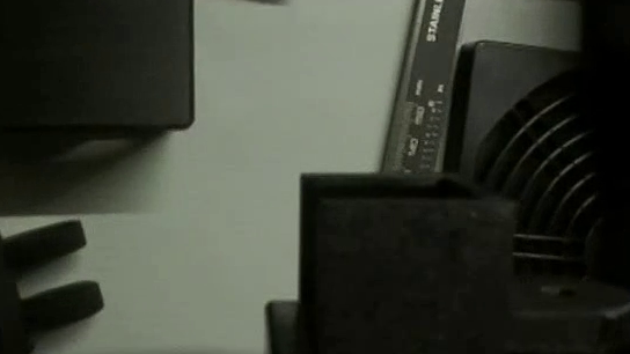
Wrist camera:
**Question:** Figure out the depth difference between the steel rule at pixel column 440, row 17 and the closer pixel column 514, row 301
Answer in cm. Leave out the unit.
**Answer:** 12.1

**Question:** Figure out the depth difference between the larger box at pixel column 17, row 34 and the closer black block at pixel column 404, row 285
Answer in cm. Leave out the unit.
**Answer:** 6.1

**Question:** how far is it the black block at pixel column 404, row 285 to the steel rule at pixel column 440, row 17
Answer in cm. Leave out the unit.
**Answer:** 15.4

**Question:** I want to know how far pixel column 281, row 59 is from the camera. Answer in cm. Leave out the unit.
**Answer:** 27.1

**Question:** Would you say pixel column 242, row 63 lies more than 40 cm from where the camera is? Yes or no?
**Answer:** no

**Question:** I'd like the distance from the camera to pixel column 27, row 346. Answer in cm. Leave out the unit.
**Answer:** 23.2

